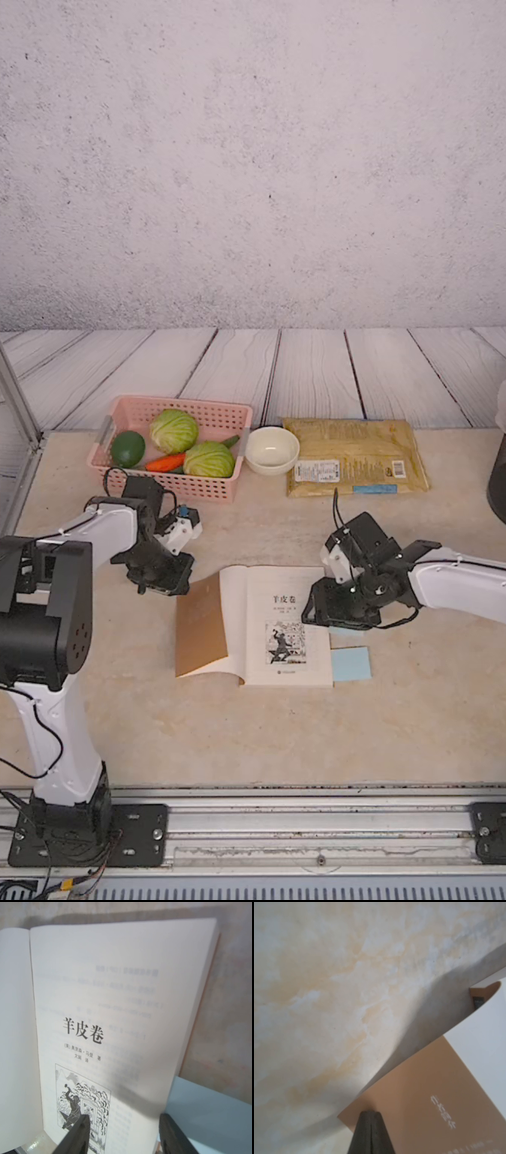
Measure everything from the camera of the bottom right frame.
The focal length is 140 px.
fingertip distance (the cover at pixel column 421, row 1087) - 41 millimeters
